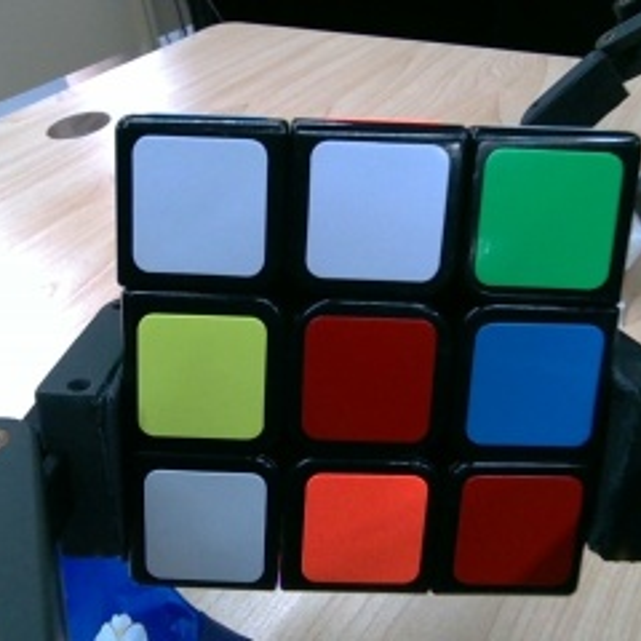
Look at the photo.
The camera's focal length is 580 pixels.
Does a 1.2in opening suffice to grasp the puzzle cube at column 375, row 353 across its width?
no
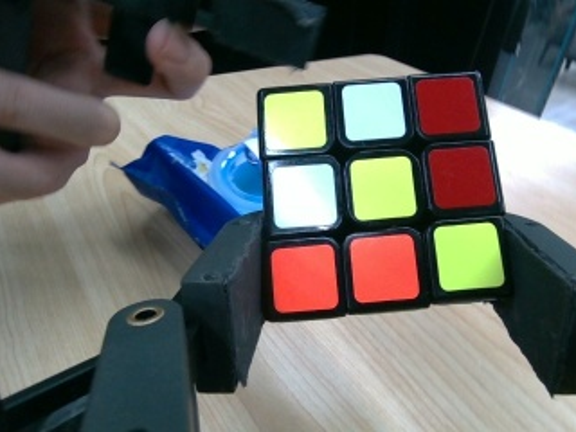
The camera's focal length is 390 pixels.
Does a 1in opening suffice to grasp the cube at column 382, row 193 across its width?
no
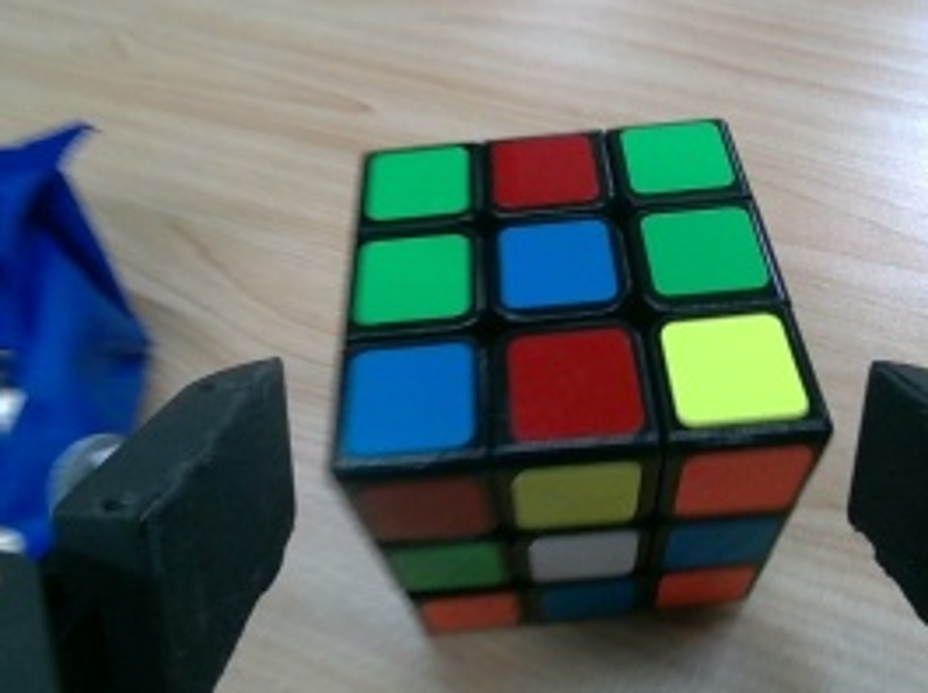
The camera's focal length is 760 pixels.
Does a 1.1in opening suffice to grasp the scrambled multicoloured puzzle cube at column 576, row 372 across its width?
no
